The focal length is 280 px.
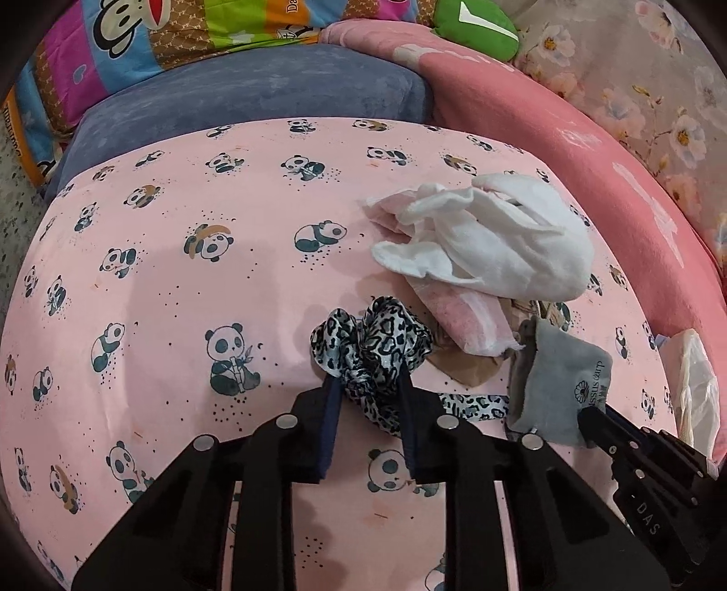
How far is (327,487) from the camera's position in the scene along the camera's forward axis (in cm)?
9.9

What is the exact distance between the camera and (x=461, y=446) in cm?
6.7

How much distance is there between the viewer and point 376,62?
0.45 metres

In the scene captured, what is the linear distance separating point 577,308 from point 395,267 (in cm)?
16.7

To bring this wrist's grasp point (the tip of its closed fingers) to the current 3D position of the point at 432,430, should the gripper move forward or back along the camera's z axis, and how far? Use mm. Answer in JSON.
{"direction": "back", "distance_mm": 53}

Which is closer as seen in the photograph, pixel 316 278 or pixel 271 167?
pixel 316 278

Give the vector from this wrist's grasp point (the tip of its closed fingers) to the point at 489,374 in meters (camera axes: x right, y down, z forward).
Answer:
(0.064, 0.006, 0.006)

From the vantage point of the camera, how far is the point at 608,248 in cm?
24.3

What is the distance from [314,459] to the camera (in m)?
0.07

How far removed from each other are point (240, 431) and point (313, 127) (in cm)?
25.7

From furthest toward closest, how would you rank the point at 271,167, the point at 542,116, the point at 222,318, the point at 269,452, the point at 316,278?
1. the point at 542,116
2. the point at 271,167
3. the point at 316,278
4. the point at 222,318
5. the point at 269,452

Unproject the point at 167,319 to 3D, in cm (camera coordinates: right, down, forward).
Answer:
(-10.8, 1.1, 12.0)

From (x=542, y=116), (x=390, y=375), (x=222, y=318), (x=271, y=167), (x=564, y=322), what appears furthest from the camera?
(x=542, y=116)

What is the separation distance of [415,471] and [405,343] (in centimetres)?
5.5

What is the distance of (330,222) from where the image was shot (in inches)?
6.65

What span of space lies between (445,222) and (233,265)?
0.374 feet

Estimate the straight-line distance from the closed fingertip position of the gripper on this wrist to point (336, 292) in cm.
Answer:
4.4

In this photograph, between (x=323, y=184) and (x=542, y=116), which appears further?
(x=542, y=116)

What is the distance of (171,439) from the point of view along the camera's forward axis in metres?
0.09

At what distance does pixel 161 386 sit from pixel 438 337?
0.467 ft

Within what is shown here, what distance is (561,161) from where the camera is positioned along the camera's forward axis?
0.32 metres

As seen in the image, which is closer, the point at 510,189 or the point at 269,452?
the point at 269,452

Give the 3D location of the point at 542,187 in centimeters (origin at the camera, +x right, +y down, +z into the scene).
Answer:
(8.4, -5.3, 10.9)

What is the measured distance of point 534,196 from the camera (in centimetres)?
10.8

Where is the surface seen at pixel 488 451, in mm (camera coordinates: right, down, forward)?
(33, 42, 64)

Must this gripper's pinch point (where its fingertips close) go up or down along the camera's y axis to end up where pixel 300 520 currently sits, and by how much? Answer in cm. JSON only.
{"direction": "down", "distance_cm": 6.0}

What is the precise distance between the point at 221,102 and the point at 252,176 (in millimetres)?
226
